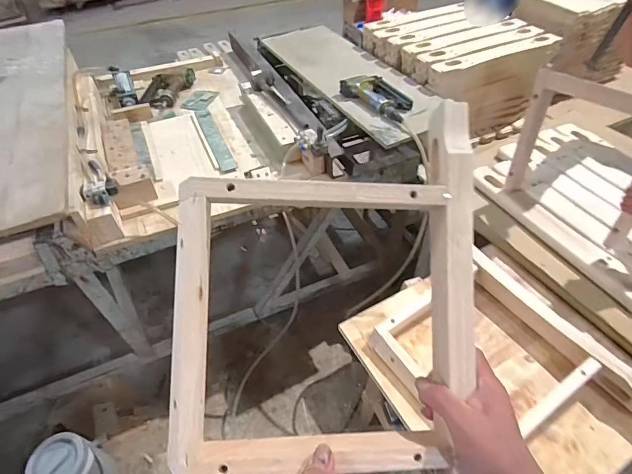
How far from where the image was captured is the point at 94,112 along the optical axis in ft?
3.90

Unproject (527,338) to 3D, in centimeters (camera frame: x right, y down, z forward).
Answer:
(43.3, 20.8, 78.5)

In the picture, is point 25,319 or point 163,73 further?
point 25,319

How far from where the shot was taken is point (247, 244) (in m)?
1.96

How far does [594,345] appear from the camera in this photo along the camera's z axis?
27.25 inches

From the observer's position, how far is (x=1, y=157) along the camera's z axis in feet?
2.95

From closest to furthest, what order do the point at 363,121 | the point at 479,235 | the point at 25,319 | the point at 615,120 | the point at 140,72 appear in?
the point at 479,235 → the point at 363,121 → the point at 615,120 → the point at 140,72 → the point at 25,319

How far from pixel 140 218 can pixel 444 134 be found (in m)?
0.80

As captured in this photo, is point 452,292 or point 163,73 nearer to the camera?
point 452,292

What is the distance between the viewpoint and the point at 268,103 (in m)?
1.22

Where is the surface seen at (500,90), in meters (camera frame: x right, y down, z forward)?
(0.612, -0.488, 1.274)

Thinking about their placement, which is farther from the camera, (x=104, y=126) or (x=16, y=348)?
(x=16, y=348)

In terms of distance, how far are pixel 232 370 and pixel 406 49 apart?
1331 millimetres

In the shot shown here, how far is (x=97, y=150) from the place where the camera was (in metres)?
1.05

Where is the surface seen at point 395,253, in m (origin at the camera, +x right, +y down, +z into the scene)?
(0.342, 0.070, 1.652)

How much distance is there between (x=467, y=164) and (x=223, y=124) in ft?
3.34

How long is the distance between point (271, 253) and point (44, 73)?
119.7 cm

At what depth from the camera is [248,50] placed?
148.1 centimetres

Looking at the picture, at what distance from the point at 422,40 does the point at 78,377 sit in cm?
155.9

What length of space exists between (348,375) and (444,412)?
1.20 m

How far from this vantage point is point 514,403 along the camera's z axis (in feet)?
2.31

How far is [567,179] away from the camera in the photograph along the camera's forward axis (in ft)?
3.35

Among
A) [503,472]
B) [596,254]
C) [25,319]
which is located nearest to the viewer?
[503,472]
